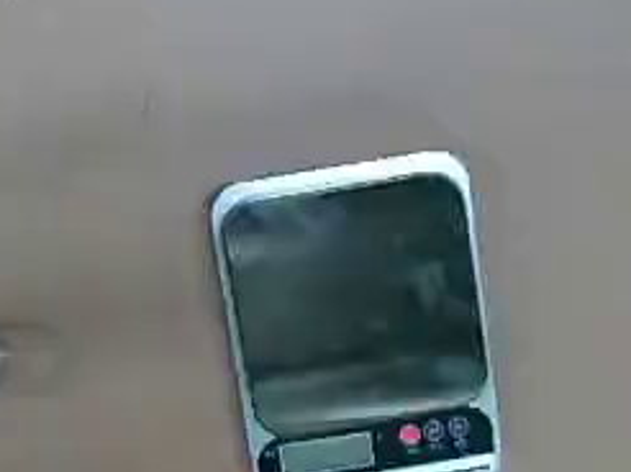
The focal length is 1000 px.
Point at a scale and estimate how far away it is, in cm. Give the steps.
Position in the image: (352, 280)
Opposite edges: (234, 353), (485, 313)
Span in the image = √((485 − 234)² + (353 − 313)²) = 254 px
Real span ≈ 14.2 cm
Depth = focal length × real span / span in the image = 1000 × 14.2 / 254 = 55.9 cm
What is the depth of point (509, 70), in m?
0.56
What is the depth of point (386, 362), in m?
0.56
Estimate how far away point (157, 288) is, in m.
0.58
